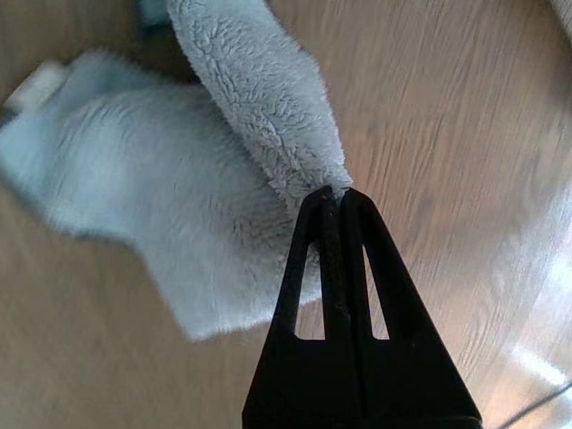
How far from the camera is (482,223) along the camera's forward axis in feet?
1.403

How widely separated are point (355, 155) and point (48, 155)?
186 millimetres

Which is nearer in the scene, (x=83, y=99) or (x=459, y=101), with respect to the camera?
(x=83, y=99)

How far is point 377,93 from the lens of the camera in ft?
0.959

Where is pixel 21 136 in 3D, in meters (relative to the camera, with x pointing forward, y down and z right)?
(0.194, -0.034, -0.113)

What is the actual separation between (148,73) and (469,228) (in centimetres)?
32.8

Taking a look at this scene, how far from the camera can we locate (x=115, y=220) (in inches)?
8.49

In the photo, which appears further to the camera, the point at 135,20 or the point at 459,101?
the point at 459,101

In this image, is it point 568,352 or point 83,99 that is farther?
point 568,352

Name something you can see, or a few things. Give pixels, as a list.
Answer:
- cloth (244, 178)

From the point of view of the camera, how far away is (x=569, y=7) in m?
0.323

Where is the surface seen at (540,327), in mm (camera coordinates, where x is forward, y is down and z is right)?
(635, 166, 374)

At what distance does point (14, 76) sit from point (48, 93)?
0.013m

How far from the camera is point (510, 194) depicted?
43.1 centimetres

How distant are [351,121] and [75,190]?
0.171 metres

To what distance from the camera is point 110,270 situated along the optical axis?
246 mm

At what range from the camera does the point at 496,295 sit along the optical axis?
514mm

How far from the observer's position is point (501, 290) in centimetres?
51.5
